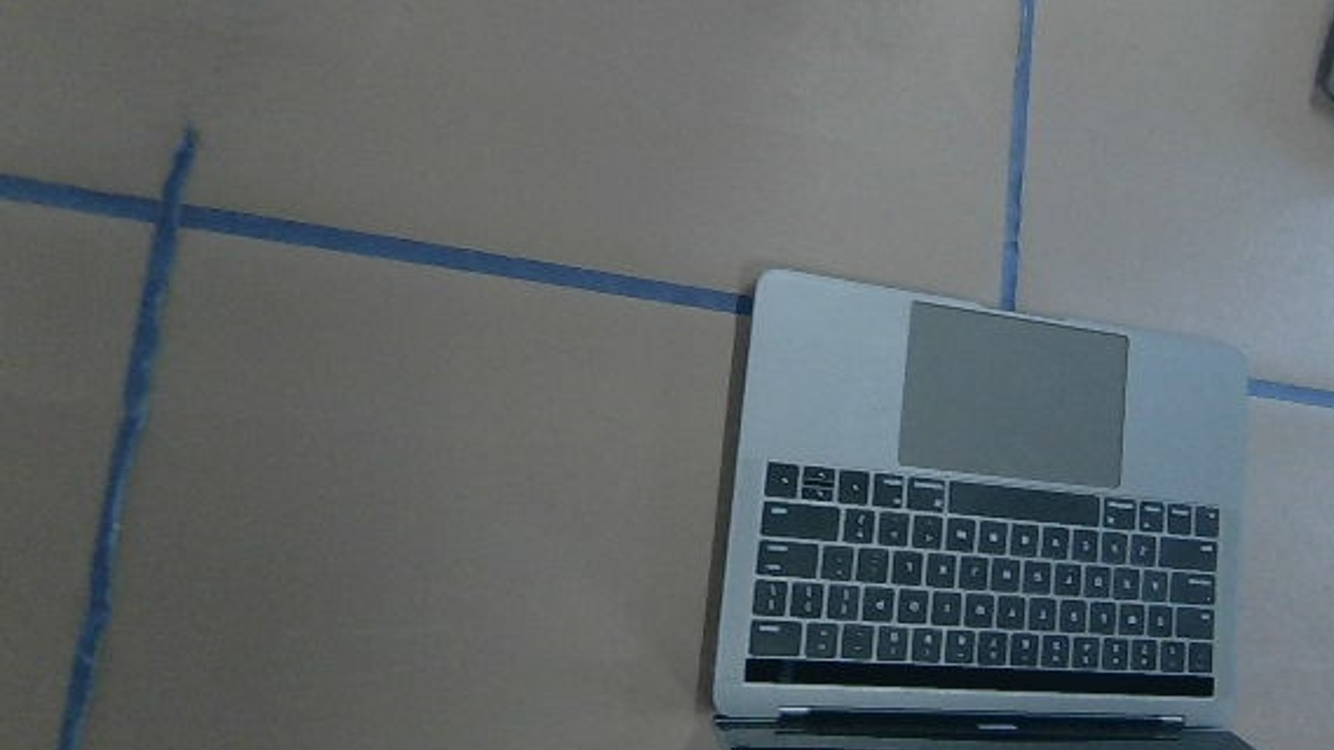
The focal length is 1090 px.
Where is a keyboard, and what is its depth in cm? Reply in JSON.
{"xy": [894, 577], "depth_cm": 53.7}
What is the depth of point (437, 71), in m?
0.488
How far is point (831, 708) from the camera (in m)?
0.520
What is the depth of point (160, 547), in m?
0.434
